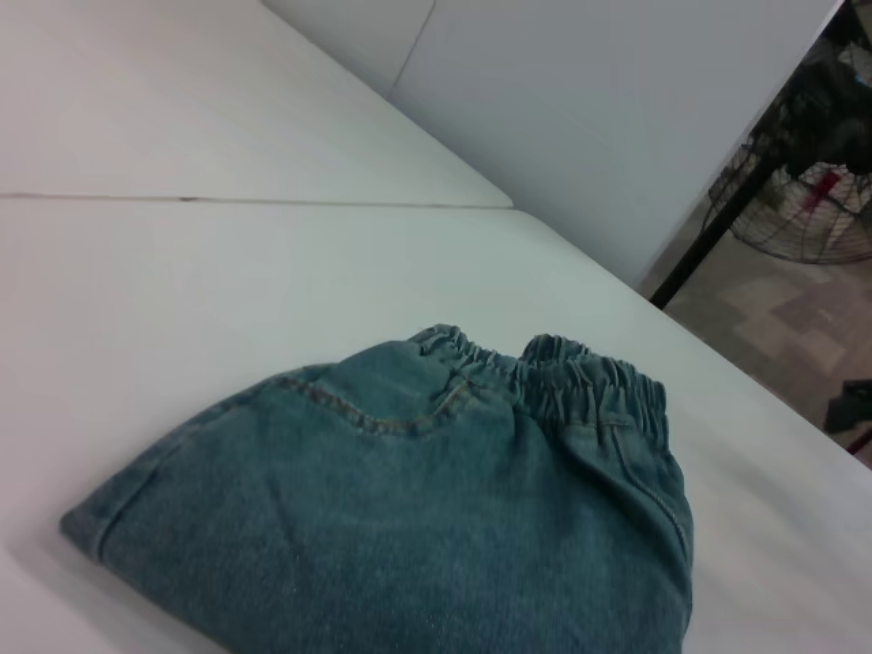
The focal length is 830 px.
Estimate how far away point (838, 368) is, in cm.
416.8
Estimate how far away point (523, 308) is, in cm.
65.3
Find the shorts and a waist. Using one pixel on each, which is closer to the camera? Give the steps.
Shorts: pixel (410, 533), depth ≈ 30.1 cm
Waist: pixel (581, 387), depth ≈ 40.4 cm
Compare the depths: 30.1 < 40.4
Answer: shorts
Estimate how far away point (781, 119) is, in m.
1.556
